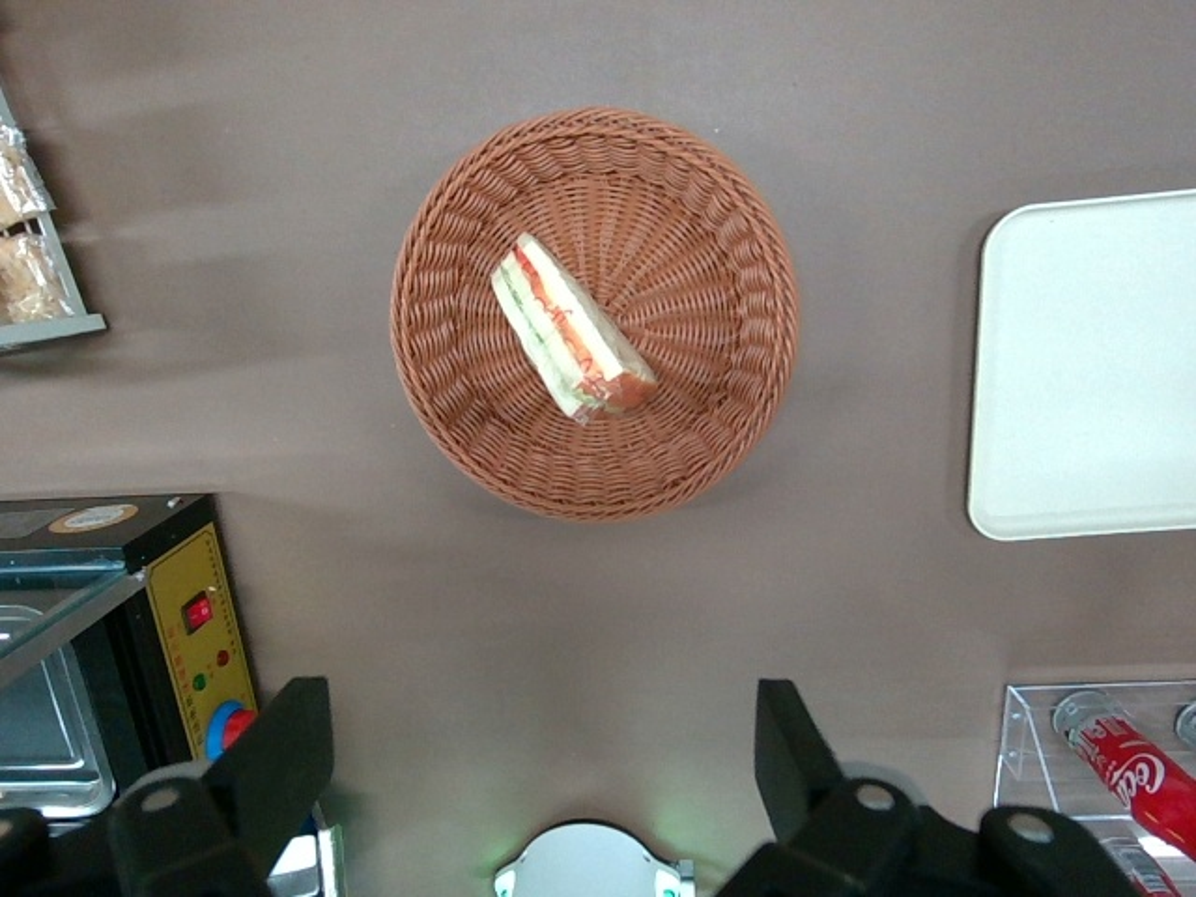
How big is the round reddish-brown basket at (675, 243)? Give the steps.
True span ≈ 29.0 cm
Edges: (594, 109), (594, 518)
Span in the image = 518 - 109 = 409 px
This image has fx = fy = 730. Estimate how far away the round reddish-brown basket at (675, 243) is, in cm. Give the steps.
Distance = focal length × true span / span in the image = 730 × 29.0 / 409 = 51.8 cm
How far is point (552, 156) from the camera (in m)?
0.504
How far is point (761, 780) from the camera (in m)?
0.142
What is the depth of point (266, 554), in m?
0.649
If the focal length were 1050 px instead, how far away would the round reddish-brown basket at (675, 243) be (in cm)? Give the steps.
Distance = focal length × true span / span in the image = 1050 × 29.0 / 409 = 74.4 cm
